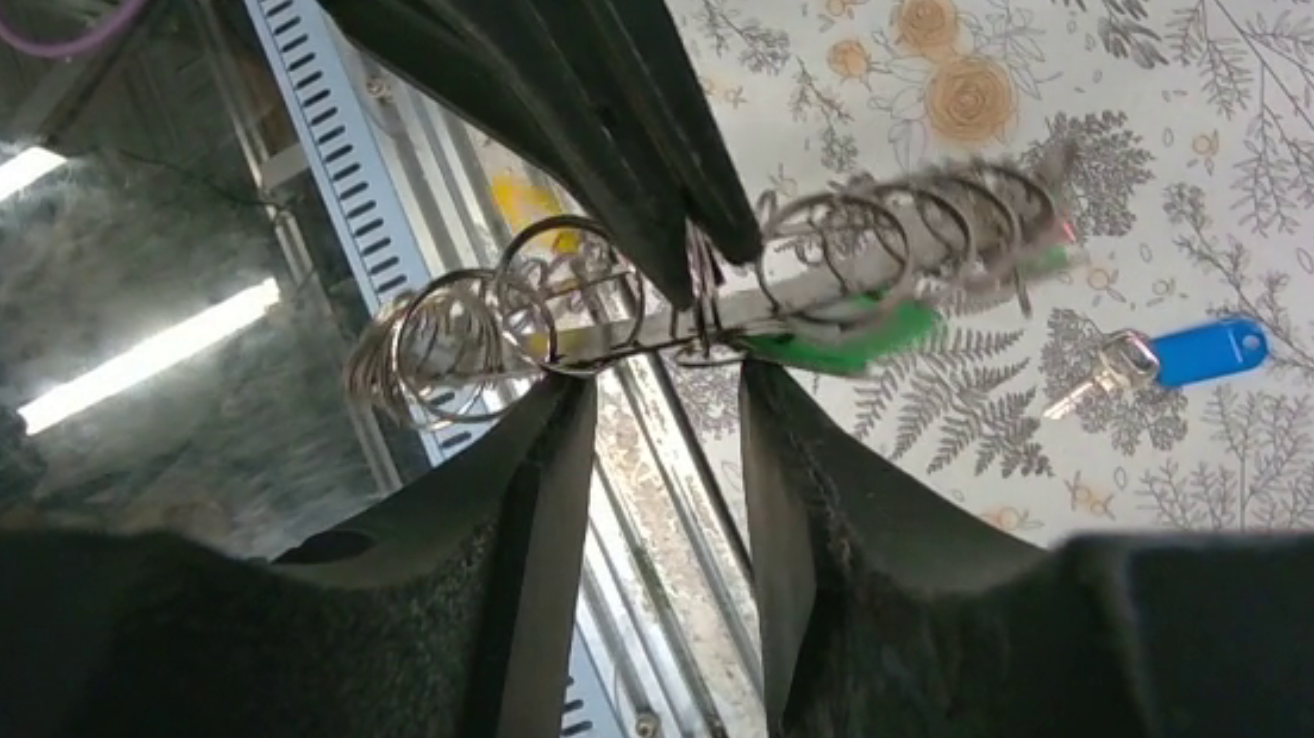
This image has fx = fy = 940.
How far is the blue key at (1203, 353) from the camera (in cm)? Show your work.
Real span: about 4.3 cm
Opposite edges: (1161, 365), (1264, 336)
Span in pixels = sqrt((1264 - 1161)^2 + (365 - 336)^2) = 107 px
Distance = focal length * real span / span in pixels = 940 * 4.3 / 107 = 37.8 cm
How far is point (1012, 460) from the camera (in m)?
0.418
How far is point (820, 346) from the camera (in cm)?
13.6
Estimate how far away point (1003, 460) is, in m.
0.419
